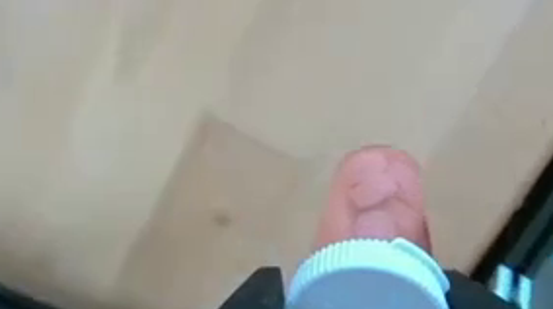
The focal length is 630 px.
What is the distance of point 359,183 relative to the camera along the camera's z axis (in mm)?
139

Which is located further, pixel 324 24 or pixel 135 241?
pixel 135 241

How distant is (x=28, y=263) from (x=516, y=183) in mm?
218

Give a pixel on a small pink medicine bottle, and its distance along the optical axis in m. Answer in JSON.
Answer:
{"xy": [370, 197], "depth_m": 0.135}

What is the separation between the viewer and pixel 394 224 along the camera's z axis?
5.01 inches

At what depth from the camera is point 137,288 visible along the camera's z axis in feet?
0.93

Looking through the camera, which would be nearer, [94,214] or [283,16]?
[283,16]

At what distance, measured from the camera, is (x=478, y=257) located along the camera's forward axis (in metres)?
0.29

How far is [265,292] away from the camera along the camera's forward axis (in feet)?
0.30

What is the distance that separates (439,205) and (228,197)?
0.09 metres

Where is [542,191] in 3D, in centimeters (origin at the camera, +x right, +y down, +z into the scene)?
(12.0, 1.7, 27.8)

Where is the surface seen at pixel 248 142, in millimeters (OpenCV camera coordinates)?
(-11, -4, 263)

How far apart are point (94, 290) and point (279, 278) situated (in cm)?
20.3

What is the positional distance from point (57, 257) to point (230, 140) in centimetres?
9.2

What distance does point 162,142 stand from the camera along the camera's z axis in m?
0.26

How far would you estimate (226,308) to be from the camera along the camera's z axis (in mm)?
88

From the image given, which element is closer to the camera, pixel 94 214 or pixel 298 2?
pixel 298 2

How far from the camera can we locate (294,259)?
0.28m
